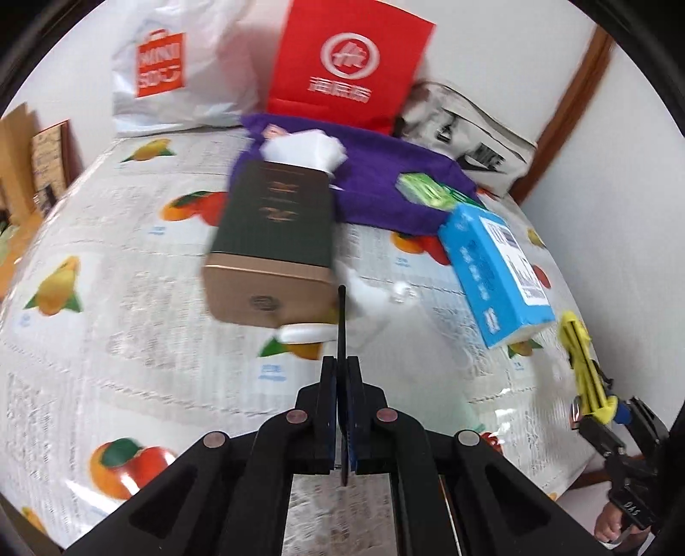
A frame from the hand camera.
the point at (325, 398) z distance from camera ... 0.090 m
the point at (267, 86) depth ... 0.328 m
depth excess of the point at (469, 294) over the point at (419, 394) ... 0.071 m
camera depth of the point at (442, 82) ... 0.331 m
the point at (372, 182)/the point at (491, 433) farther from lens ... the point at (372, 182)
